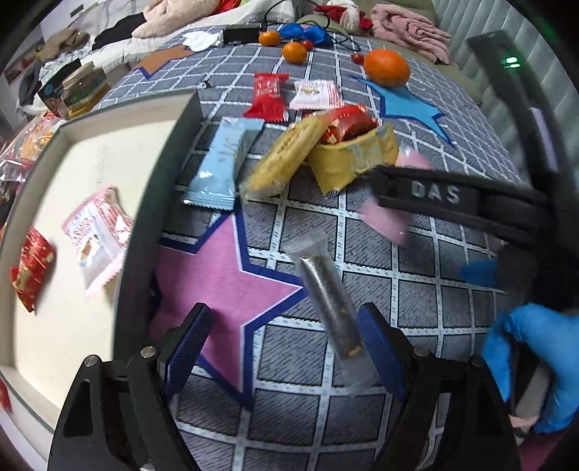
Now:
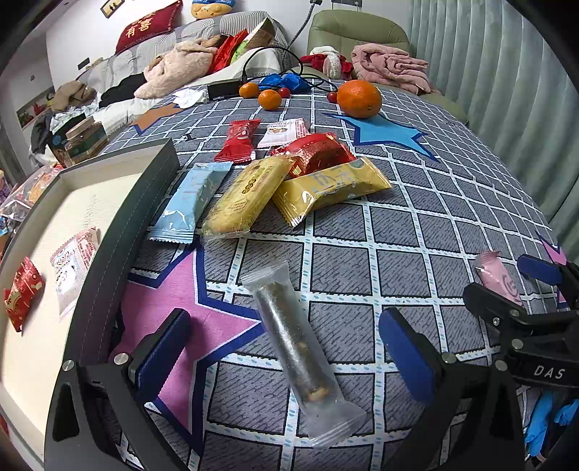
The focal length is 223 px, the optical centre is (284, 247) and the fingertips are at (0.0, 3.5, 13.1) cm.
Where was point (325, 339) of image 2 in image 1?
[354, 305]
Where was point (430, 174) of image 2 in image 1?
[446, 160]
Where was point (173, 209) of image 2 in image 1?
[209, 172]
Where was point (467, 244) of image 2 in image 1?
[468, 234]
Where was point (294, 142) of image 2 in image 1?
[331, 111]
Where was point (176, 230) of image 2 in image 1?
[214, 195]
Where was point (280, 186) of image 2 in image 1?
[317, 154]
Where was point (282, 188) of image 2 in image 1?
[319, 157]
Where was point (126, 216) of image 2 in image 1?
[158, 178]
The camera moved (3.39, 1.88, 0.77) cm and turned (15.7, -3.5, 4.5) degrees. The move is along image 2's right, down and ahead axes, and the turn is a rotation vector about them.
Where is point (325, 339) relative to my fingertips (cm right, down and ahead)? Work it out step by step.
Same point in image 1: (354, 305)
Lens distortion: small
With the camera's turn undone = (354, 305) rotated by (-15.7, 3.5, -4.5) degrees = (386, 372)
Parallax in x = 386 - 325 = 61 px
Pixels from centre = 386 - 284 = 102 px
Depth = (focal length × move right - pixels from centre × move ahead) / parallax = (223 × 3.39 - 102 × 0.77) / 61 = (755.97 - 78.54) / 61 = 677.43 / 61 = 11.1 cm
Right of the camera ≈ 2.2 cm
Down from the camera ≈ 4.9 cm
Offset = (right, down, depth) - fingertips = (2.2, 4.9, 11.1) - (0.0, 3.5, 13.1) = (2.2, 1.4, -2.0) cm
Between the fingers? maybe
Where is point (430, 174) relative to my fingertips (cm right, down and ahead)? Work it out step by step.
Same point in image 1: (446, 160)
Lens distortion: too large to triangulate
Depth by eye ≈ 19.6 cm
Right of the camera ≈ 15.9 cm
Down from the camera ≈ -7.9 cm
Offset = (right, down, depth) - fingertips = (15.9, -7.9, 19.6) - (0.0, 3.5, 13.1) = (15.9, -11.4, 6.5) cm
Between the fingers? no
